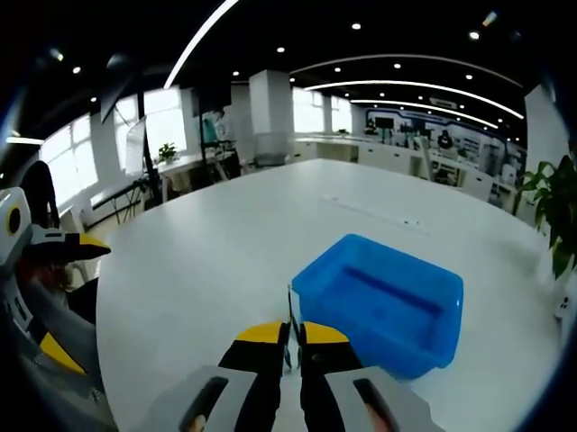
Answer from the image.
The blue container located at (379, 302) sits 8.0 inches from the camera.
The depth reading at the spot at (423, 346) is 5.5 inches.
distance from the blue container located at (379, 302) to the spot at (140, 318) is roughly 12.6 inches
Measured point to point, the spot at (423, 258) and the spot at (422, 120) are 231.1 inches apart.
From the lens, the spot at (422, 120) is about 148.8 inches away.
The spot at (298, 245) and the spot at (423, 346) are 9.8 inches apart.
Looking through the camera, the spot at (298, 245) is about 12.9 inches away.
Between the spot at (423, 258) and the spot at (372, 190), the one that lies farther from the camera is the spot at (372, 190).
